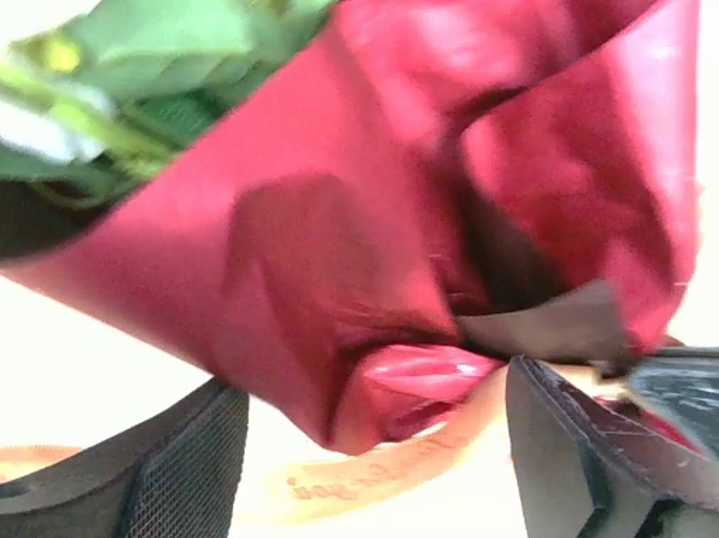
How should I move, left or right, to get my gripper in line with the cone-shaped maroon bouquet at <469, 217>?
Right

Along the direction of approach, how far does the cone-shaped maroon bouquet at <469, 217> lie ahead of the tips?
About 6.7 cm

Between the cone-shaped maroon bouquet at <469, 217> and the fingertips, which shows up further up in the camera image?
The cone-shaped maroon bouquet at <469, 217>

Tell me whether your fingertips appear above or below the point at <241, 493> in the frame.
Above

